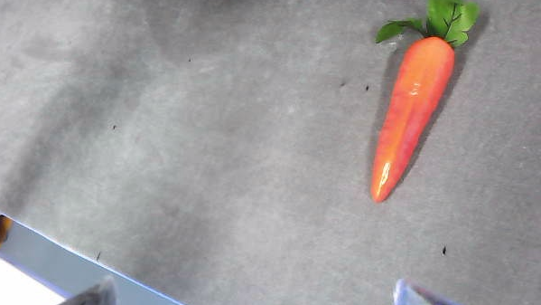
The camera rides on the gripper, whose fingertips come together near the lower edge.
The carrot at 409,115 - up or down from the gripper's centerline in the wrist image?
up
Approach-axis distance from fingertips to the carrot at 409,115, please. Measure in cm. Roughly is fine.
22
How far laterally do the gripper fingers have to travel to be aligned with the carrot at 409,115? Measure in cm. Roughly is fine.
right: 12
